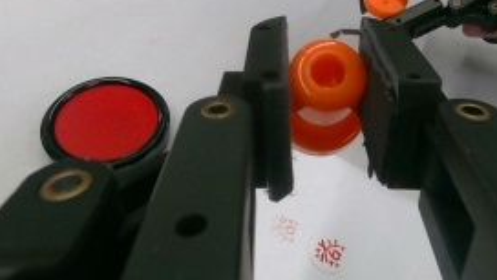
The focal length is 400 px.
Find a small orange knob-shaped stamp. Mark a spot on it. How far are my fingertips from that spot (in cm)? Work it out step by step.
Where the fingertips would meet: at (313, 72), depth ≈ 10.8 cm
Small orange knob-shaped stamp: at (326, 64), depth ≈ 10.4 cm
Ahead = object depth - fingertip depth = 10.4 - 10.8 = -0.4 cm
Right of the fingertips ≈ 0.3 cm
Down from the fingertips ≈ -0.2 cm
Straight-line distance = sqrt(ahead^2 + right^2 + down^2) = sqrt((-0.4)^2 + 0.3^2 + (-0.2)^2) = 0.5 cm
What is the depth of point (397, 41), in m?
0.098
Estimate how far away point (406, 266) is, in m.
0.219
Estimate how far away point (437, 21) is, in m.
0.240
